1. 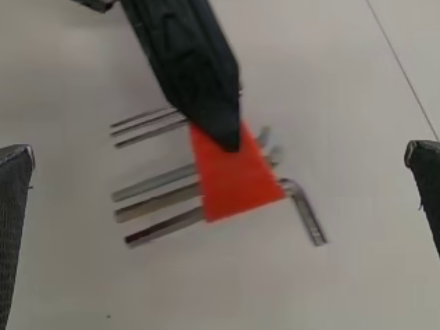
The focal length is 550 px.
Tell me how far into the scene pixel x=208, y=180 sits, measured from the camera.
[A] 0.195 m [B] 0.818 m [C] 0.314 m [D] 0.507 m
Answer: A
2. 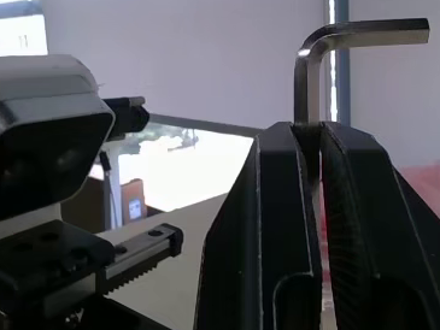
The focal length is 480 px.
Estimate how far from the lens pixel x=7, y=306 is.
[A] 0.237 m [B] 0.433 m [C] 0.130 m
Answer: C
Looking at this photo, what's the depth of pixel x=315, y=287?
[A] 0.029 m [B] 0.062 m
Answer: B
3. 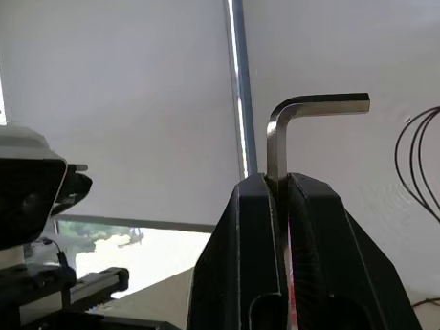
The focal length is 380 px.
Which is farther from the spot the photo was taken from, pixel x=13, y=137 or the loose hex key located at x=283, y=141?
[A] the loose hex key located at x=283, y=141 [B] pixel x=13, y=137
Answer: B
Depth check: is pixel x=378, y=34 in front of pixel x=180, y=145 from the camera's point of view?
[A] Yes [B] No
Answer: A
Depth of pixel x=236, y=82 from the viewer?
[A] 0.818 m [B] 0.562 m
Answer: A
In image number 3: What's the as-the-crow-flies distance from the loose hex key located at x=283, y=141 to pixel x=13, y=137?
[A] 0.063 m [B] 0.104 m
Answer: B
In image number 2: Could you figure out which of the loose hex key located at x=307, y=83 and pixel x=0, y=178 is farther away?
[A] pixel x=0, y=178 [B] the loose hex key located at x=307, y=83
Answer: A
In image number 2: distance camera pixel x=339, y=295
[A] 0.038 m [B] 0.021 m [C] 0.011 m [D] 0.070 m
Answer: D
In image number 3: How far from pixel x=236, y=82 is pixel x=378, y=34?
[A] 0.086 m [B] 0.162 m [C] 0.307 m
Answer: C
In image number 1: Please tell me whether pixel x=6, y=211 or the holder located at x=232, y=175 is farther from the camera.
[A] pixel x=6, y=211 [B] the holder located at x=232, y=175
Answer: B
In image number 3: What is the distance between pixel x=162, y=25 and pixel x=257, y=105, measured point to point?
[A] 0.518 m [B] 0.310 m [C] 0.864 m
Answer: B
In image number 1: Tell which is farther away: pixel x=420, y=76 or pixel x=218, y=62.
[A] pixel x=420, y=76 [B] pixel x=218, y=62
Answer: A
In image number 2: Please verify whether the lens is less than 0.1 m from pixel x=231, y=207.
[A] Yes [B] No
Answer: A
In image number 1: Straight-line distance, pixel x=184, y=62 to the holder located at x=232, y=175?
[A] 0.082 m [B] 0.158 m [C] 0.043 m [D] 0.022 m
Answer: C
